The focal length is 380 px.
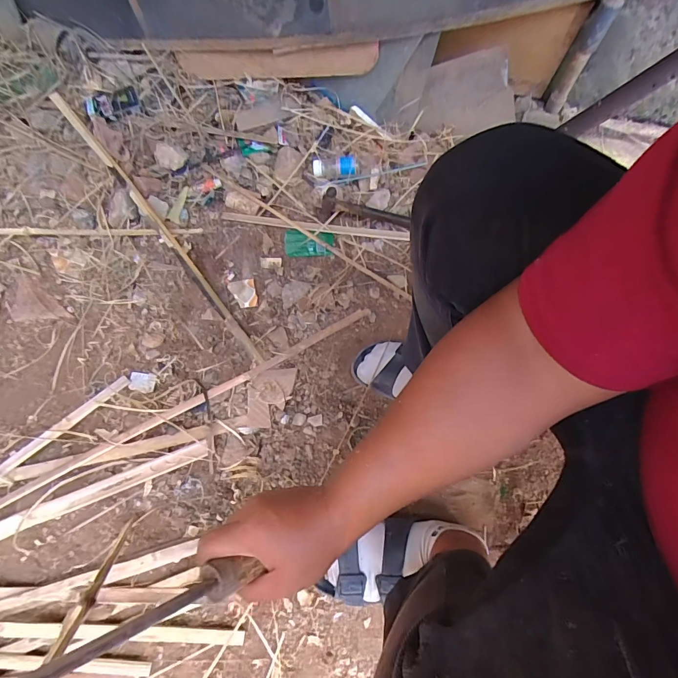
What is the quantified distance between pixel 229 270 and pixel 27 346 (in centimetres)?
40.2

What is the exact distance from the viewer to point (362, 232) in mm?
781

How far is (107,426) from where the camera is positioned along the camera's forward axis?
2.185ft

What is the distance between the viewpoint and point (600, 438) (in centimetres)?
32.0

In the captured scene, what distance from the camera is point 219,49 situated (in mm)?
802

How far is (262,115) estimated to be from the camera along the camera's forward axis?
0.801 metres

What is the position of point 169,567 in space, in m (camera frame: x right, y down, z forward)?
(-0.260, 0.351, 0.589)

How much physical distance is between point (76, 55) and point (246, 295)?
68.1 centimetres

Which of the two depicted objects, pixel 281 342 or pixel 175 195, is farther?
pixel 175 195

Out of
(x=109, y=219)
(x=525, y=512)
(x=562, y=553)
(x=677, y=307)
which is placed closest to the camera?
(x=677, y=307)

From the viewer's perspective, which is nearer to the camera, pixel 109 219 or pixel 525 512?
pixel 525 512

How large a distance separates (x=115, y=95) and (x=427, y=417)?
0.950 metres

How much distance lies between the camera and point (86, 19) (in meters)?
0.891

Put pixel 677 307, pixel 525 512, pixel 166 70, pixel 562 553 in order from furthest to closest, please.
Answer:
pixel 166 70 > pixel 525 512 > pixel 562 553 > pixel 677 307

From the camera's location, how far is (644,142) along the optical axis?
890 millimetres

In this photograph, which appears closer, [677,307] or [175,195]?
[677,307]

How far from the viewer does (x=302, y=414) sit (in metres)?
0.649

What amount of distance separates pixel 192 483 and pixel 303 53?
834 millimetres

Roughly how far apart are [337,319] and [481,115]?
55.4 cm

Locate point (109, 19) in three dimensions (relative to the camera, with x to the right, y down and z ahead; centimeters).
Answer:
(-51.0, -71.0, 85.2)

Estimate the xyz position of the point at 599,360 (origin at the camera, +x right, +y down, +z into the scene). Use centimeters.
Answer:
(16.4, 1.3, 24.1)

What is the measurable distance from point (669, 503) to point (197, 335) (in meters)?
0.675

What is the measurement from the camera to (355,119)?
0.813 metres
